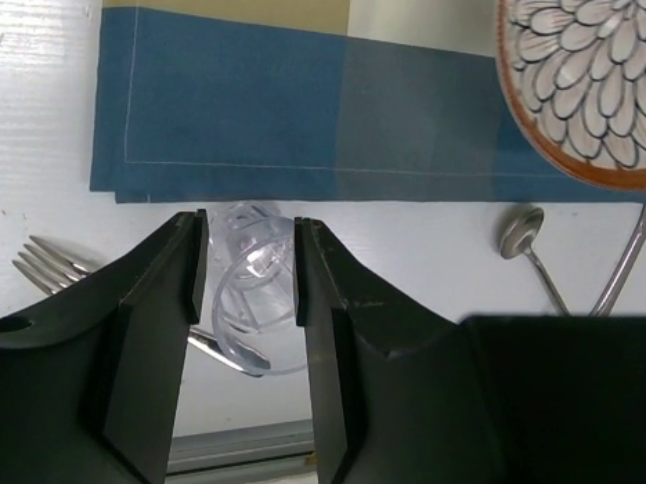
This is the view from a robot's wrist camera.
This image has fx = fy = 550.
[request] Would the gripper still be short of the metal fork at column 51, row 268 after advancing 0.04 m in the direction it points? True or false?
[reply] true
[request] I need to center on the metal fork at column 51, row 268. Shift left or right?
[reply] I'm going with left.
